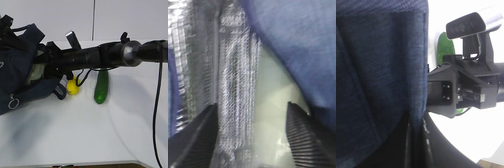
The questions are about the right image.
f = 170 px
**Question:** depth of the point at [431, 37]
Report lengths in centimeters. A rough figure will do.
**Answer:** 40

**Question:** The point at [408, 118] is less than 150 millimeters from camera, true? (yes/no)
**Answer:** yes

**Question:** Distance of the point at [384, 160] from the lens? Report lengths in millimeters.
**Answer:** 65

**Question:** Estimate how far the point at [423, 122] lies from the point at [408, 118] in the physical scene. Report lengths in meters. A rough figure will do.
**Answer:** 0.01

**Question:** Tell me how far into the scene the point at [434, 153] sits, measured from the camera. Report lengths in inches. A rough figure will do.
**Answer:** 3

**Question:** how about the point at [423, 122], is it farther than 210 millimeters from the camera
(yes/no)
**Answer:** no

